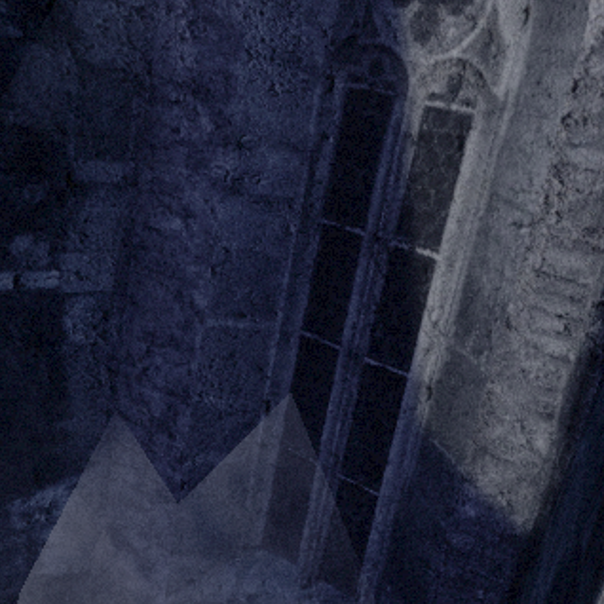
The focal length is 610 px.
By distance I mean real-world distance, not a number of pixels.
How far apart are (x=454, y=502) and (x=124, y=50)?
7.81 ft

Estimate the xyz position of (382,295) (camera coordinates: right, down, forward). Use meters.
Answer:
(0.39, -0.03, 2.80)

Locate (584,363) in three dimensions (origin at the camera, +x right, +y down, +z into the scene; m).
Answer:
(1.08, 0.24, 2.16)

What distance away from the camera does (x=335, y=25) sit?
2641 mm

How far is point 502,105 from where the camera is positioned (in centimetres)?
234

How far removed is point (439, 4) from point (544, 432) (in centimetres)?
179

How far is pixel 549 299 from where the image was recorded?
2178 millimetres

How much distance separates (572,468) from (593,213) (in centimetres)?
94

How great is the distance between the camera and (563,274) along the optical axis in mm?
2137

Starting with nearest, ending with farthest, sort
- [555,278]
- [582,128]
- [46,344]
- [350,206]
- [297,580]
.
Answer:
1. [582,128]
2. [555,278]
3. [350,206]
4. [46,344]
5. [297,580]

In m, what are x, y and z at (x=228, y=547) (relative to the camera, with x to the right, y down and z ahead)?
(-0.37, 1.37, 3.48)

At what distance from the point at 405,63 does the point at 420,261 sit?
84cm

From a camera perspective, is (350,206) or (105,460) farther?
(105,460)

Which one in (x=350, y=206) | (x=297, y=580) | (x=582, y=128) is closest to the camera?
(x=582, y=128)

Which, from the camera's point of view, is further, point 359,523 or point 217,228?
point 359,523

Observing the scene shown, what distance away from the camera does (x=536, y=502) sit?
2354 millimetres

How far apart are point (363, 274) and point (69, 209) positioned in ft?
4.29

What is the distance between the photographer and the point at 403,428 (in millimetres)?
2858

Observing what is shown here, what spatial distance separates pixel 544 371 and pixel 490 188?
77 centimetres

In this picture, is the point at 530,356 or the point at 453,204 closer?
the point at 530,356

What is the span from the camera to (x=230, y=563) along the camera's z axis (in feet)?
11.5

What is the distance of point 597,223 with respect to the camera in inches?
80.5

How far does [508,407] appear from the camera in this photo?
2340 millimetres
